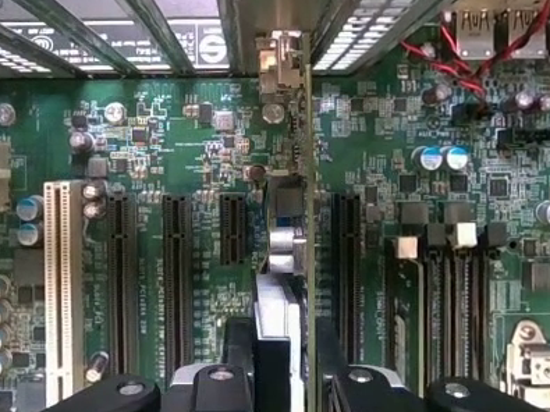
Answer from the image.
<question>Depth ordering question: the point at (160, 31) in front of the motherboard at (185, 148) relative to the camera?</question>
<answer>Yes.</answer>
<question>Depth ordering question: the point at (170, 220) in front of the point at (319, 25) relative to the camera?</question>
<answer>No.</answer>
<question>What's the camera's distance to the point at (525, 358)?</question>
<answer>8.2 inches.</answer>
<question>How far away from the viewer does the point at (144, 331) sit?</question>
<answer>8.0 inches.</answer>
<question>In this picture, how far from the camera is the point at (439, 170)?</question>
<answer>8.0 inches.</answer>
<question>Give me the depth of the point at (132, 227).</question>
<answer>7.8 inches.</answer>
<question>How far is the point at (170, 220) away from the motherboard at (185, 148)?</question>
<answer>1.1 inches.</answer>
<question>How much is the distance from the point at (525, 358) to the point at (160, 31)?</question>
<answer>6.7 inches.</answer>
